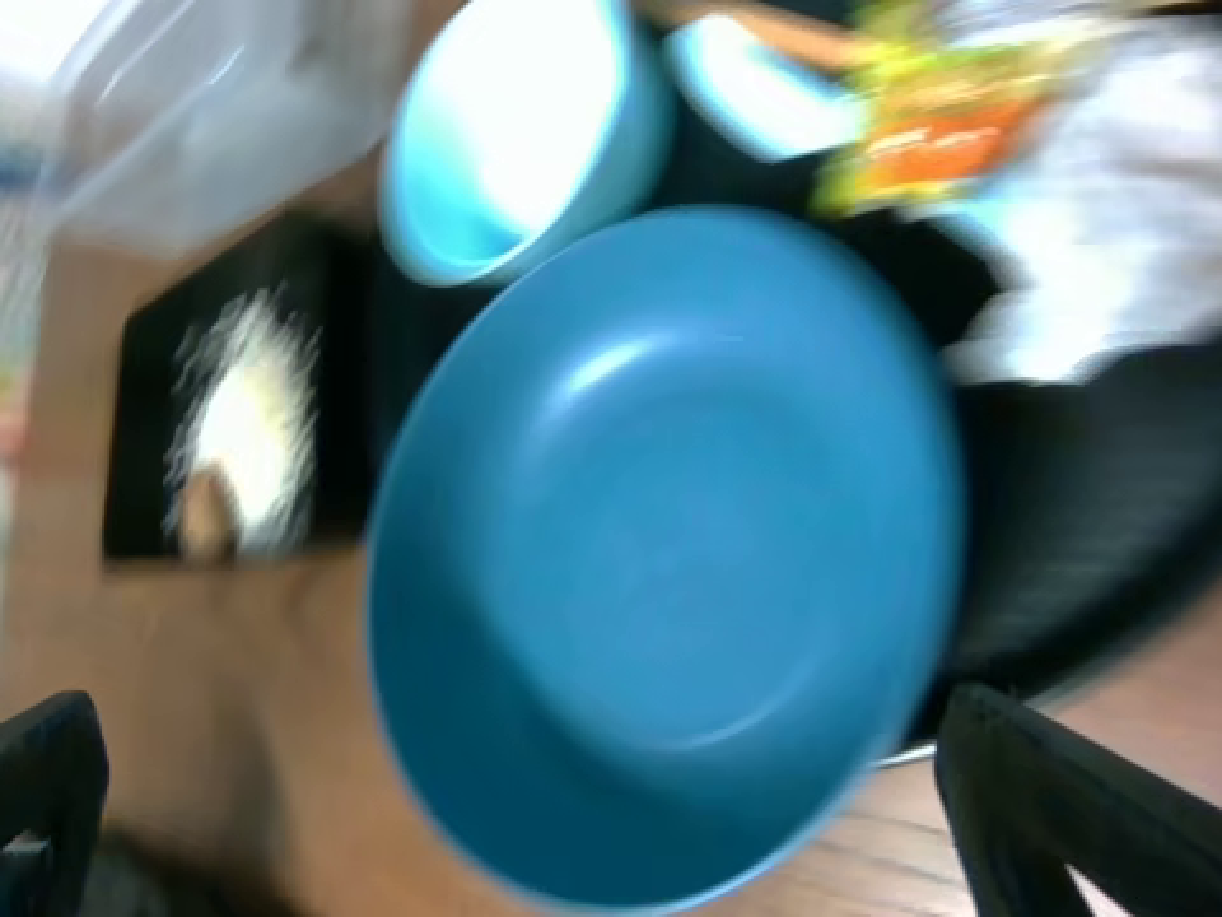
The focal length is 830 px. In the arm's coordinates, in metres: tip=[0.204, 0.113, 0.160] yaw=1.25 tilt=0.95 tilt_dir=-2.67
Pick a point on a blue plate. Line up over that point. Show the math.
Blue plate: at (668, 513)
Where the gripper would land: (898, 692)
Error right in the image ≈ -0.092 m
Error up in the image ≈ 0.049 m
Image right, in the arm's axes = (cos(yaw), sin(yaw)) = (cos(1.25), sin(1.25)) = (0.315, 0.949)
Image up, in the arm's axes = (-sin(yaw), cos(yaw)) = (-0.949, 0.315)
Move = error right × image right + error up × image up = -0.092 × (0.315, 0.949) + 0.049 × (-0.949, 0.315) = (-0.075, -0.072) m
Goal = tip + move = (0.204, 0.113) + (-0.075, -0.072) = (0.129, 0.041) m
Length of the move = √((-0.075)² + (-0.072)²) = 0.104 m
Lined up to begin with (within 0.02 m)? 0.104 ≥ 0.02, so no
